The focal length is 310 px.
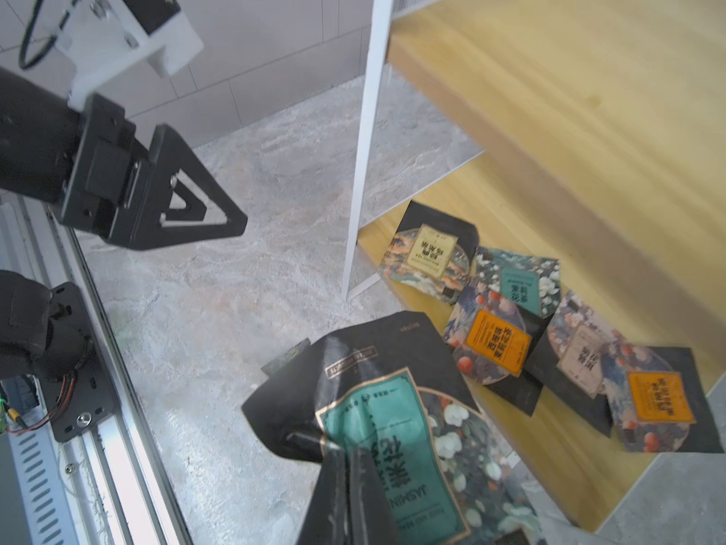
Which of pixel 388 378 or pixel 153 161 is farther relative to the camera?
pixel 153 161

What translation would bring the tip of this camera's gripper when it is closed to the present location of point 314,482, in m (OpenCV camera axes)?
(-0.054, 0.178, 0.257)

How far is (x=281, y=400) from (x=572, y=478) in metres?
0.252

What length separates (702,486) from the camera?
38.6 cm

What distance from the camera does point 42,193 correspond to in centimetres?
16.0

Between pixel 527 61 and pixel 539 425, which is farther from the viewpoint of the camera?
pixel 539 425

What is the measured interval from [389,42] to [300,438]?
0.555 feet

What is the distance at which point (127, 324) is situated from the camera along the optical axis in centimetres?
41.2

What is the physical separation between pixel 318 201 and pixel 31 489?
0.507 m

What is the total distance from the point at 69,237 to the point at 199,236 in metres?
0.422

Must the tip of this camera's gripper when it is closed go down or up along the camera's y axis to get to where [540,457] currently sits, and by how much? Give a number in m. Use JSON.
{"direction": "down", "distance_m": 0.079}

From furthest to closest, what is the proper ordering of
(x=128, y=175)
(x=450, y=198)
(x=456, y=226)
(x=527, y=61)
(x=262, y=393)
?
(x=450, y=198) → (x=456, y=226) → (x=128, y=175) → (x=527, y=61) → (x=262, y=393)

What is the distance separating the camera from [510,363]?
0.266 meters

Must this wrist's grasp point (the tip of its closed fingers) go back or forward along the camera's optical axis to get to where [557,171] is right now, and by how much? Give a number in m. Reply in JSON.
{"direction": "forward", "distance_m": 0.030}

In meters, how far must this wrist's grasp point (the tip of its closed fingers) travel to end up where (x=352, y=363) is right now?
0.030

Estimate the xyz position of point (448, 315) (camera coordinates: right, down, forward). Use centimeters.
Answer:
(7.8, 3.8, 28.4)

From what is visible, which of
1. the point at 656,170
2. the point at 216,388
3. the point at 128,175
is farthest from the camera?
the point at 216,388

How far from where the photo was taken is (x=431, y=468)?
96mm

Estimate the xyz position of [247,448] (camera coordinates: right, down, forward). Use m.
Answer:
(-0.142, 0.203, 0.358)

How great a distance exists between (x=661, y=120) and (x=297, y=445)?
0.190 m

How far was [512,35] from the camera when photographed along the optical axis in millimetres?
161

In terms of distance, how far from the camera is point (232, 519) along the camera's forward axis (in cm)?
32.5

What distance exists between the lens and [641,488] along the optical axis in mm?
379

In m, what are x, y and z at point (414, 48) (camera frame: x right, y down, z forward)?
(0.024, -0.098, 0.151)

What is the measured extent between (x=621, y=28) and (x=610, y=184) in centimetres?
10.5

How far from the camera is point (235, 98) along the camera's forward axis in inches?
24.04
